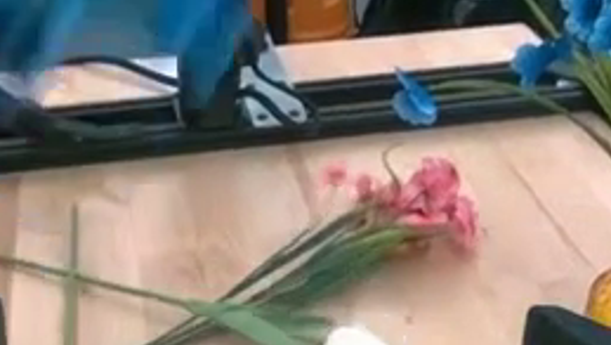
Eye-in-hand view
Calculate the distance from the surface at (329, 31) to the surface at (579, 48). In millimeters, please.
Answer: 1897 mm.
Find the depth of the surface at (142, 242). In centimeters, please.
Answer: 58.0 cm.
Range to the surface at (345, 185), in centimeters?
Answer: 65.1 cm.
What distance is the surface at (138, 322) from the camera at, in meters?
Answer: 0.514 m.
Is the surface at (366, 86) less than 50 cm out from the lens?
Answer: No.
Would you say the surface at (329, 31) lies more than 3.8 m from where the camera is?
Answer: No.
